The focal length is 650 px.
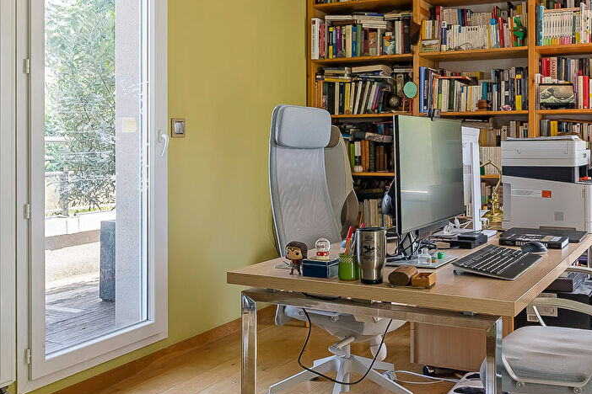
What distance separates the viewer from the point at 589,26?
396 centimetres

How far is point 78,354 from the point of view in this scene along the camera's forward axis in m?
3.21

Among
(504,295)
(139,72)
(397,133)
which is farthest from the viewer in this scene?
(139,72)

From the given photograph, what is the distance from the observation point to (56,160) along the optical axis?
10.2ft

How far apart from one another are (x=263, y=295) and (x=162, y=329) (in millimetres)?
1774

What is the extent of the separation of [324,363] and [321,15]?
287 cm

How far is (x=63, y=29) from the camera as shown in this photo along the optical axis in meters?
3.12

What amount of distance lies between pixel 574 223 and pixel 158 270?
7.04 ft

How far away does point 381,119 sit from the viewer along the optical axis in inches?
190

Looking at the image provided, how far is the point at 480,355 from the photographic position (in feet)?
10.4

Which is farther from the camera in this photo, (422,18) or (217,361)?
(422,18)

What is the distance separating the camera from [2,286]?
9.37ft

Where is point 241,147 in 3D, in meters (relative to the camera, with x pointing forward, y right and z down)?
(4.30, -0.33, -0.33)

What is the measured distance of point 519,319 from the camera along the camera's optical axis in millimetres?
3745

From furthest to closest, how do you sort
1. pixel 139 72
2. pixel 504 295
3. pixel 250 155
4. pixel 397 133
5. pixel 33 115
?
pixel 250 155 → pixel 139 72 → pixel 33 115 → pixel 397 133 → pixel 504 295

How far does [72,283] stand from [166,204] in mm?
635

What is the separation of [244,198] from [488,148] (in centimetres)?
169

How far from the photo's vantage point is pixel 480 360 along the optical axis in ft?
10.5

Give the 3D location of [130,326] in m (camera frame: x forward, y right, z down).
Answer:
(3.56, -0.82, 0.65)

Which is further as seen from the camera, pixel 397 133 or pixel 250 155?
pixel 250 155

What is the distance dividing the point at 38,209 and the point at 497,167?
282 cm

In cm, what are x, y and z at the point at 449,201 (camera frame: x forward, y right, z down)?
(252, 61, 2)

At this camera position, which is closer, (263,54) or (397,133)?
(397,133)
